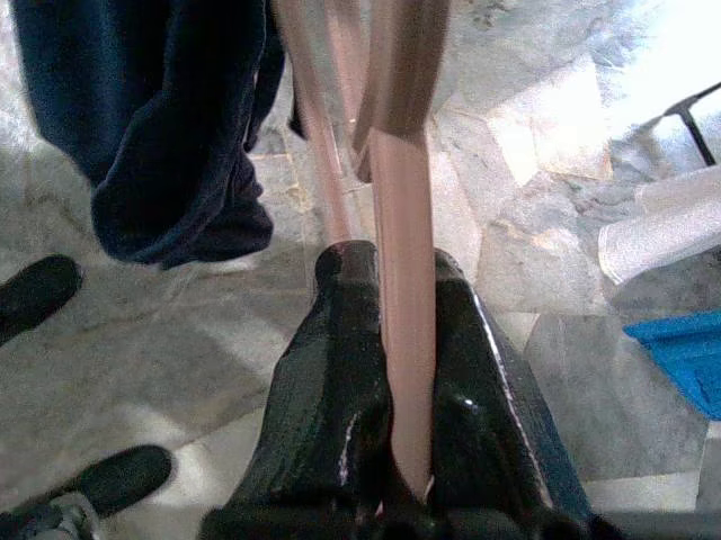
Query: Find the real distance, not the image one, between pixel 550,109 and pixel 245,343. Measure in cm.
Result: My estimate is 83.3 centimetres.
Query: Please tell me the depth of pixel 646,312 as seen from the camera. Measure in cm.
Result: It's 97.3 centimetres away.
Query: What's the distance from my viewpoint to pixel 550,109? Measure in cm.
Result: Its depth is about 101.9 centimetres.
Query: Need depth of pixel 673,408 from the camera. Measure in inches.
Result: That's 37.2 inches.
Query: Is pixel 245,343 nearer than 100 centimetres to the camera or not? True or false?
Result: true
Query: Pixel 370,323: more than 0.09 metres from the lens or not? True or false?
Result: false
